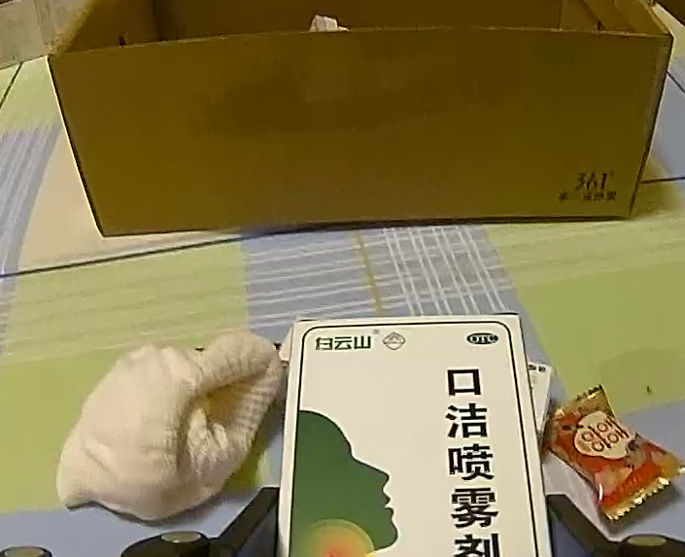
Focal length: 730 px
(1) So which is further, the point at <51, 129> or the point at <564, 453>?
Solution: The point at <51, 129>.
(2) Give me the depth of the point at <248, 246>.
Solution: Roughly 430 mm.
(3) What's the distance from my viewpoint to the point at <192, 518>?
Solution: Roughly 297 mm.
(4) Looking at this photo, what's the depth of the point at <442, 182>?
Solution: Roughly 412 mm.
(5) Pick the farther one: the point at <80, 198> or the point at <653, 327>.
Solution: The point at <80, 198>.
